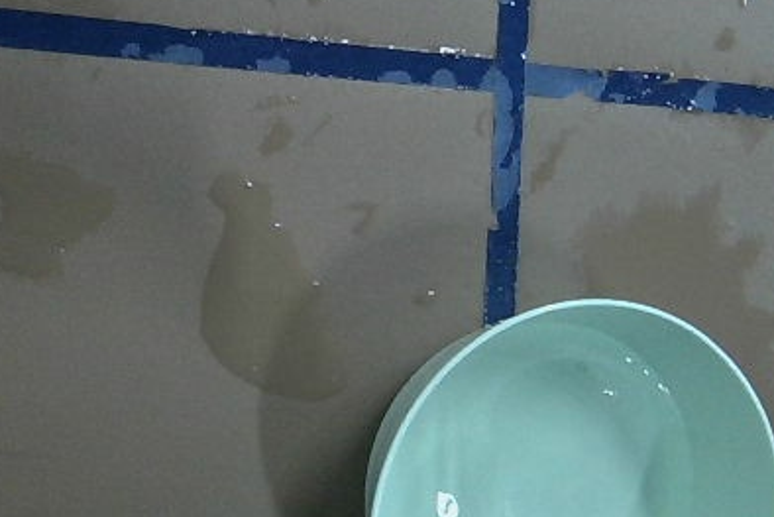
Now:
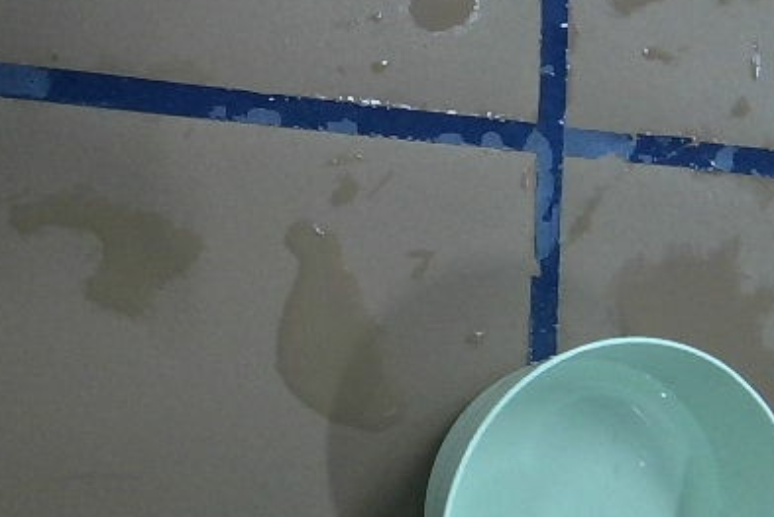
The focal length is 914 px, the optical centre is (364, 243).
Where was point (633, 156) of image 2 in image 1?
[604, 94]
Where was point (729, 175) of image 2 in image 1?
[711, 115]
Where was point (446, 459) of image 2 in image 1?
[385, 434]
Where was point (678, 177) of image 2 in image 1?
[654, 118]
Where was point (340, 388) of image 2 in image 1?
[274, 354]
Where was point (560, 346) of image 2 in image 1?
[518, 307]
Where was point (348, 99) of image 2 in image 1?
[280, 33]
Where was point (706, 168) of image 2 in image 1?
[685, 107]
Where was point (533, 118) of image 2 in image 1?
[490, 53]
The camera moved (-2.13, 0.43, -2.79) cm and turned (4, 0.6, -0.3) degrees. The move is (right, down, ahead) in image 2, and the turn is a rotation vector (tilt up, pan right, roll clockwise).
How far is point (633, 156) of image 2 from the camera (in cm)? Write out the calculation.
Match in image 1: (604, 94)
Lens distortion: small
Without the rotation = (604, 94) rotated by (-4, -0.6, 0.3) degrees = (592, 160)
Parallax in x = 592 - 633 = -41 px
Pixels from centre = 592 - 364 = 228 px
Depth = (focal length × move right - pixels from centre × move ahead) / parallax = (914 × (-2.13) - 228 × (-2.79)) / (-41) = (-1946.82 - (-636.12)) / (-41) = -1310.7 / (-41) = 32.0 cm
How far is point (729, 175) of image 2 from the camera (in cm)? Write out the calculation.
Match in image 1: (711, 115)
Lens distortion: small
Without the rotation = (711, 115) rotated by (-4, -0.6, 0.3) degrees = (698, 182)
Parallax in x = 698 - 729 = -31 px
Pixels from centre = 698 - 364 = 334 px
Depth = (focal length × move right - pixels from centre × move ahead) / parallax = (914 × (-2.13) - 334 × (-2.79)) / (-31) = (-1946.82 - (-931.86)) / (-31) = -1014.96 / (-31) = 32.7 cm
